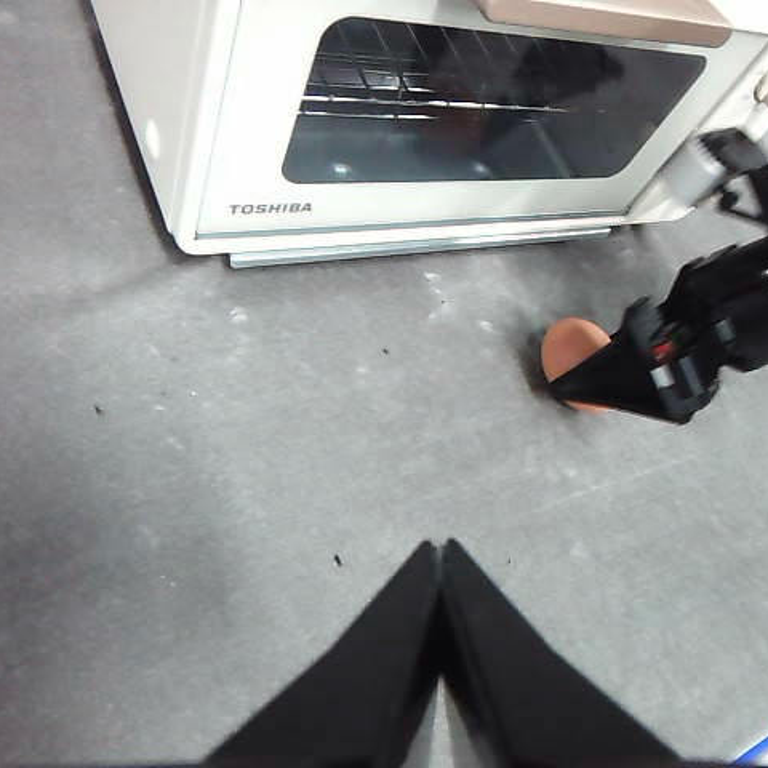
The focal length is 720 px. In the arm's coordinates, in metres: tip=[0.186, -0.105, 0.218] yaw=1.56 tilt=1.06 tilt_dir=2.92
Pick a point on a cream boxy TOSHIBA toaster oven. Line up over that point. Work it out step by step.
Cream boxy TOSHIBA toaster oven: at (309, 128)
Spot straight below the gripper: below the image
Error right in the image: about -0.032 m
Error up in the image: about 0.228 m
Image right, in the arm's axes = (cos(yaw), sin(yaw)) = (cos(1.56), sin(1.56)) = (0.011, 1.000)
Image up, in the arm's axes = (-sin(yaw), cos(yaw)) = (-1.000, 0.011)
Move = error right * image right + error up * image up = -0.032 * (0.011, 1.000) + 0.228 * (-1.000, 0.011) = (-0.228, -0.029) m
New position = tip + move = (0.186, -0.105) + (-0.228, -0.029) = (-0.042, -0.134) m
Length of the move = sqrt((-0.228)^2 + (-0.029)^2) = 0.230 m
Lined up before moving (within 0.02 m)? 0.230 >= 0.02, so no
